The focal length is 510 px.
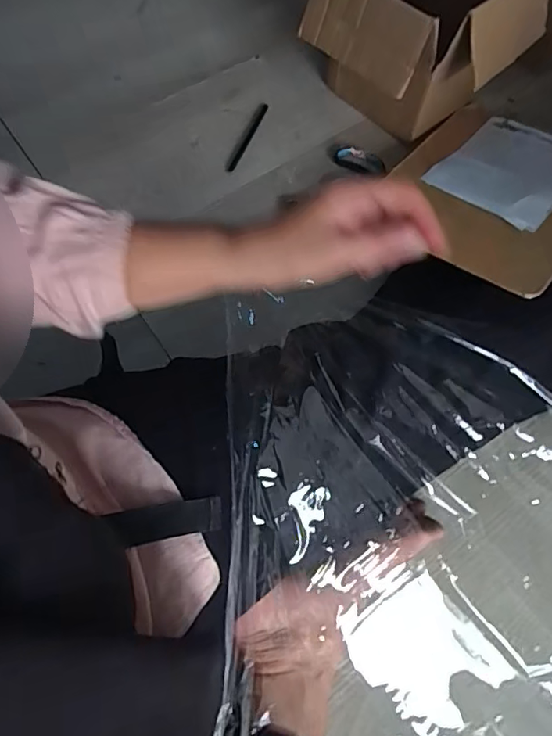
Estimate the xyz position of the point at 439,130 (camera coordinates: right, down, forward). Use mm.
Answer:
(243, -353, 713)

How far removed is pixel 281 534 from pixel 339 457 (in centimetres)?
7.5

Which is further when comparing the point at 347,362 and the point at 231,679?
the point at 347,362

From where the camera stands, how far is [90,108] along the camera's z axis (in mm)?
827

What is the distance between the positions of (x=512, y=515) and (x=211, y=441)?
303mm

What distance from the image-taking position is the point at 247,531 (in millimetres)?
396

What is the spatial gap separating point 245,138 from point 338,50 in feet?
0.570

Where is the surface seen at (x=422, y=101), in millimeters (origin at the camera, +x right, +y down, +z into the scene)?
(196, -357, 641)

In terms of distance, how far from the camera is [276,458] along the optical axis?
0.409 meters

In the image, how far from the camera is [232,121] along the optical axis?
0.734 metres

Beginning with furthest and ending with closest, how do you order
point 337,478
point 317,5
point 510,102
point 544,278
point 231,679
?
point 510,102
point 317,5
point 544,278
point 337,478
point 231,679

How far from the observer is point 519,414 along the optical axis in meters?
0.490

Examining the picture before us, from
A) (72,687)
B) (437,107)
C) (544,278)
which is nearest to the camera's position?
(72,687)

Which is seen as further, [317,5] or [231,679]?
[317,5]

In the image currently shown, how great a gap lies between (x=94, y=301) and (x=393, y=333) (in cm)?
26.2

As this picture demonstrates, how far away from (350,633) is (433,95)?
0.641 meters

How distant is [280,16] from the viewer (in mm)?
850

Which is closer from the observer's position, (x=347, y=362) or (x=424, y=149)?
(x=347, y=362)

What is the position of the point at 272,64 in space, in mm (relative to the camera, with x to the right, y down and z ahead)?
(-5, -487, 774)

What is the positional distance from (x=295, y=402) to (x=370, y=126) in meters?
0.537

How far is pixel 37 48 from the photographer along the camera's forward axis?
32.26 inches

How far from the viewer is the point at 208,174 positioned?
68.7cm

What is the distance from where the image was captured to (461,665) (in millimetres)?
442
